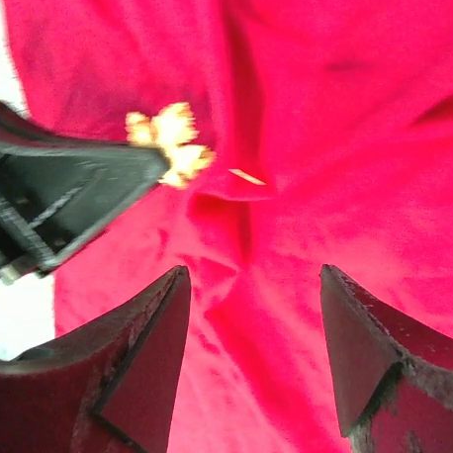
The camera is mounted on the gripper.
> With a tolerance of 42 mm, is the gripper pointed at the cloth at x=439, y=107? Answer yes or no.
No.
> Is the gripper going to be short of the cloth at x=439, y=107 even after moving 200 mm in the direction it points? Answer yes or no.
No.
